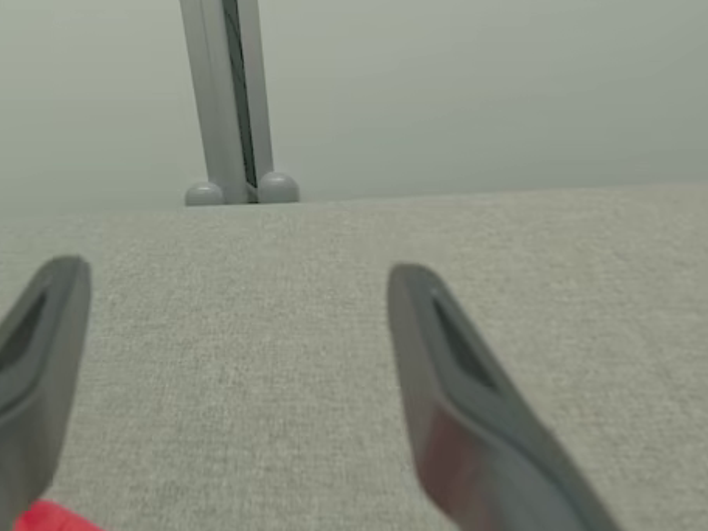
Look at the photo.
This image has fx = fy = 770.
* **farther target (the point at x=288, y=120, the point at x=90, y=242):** point at x=288, y=120
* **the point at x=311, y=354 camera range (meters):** 0.293
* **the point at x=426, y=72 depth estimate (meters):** 0.676
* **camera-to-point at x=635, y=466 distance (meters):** 0.249
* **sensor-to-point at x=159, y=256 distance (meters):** 0.368
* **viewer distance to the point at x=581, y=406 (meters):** 0.272
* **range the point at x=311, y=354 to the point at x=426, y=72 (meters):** 0.440
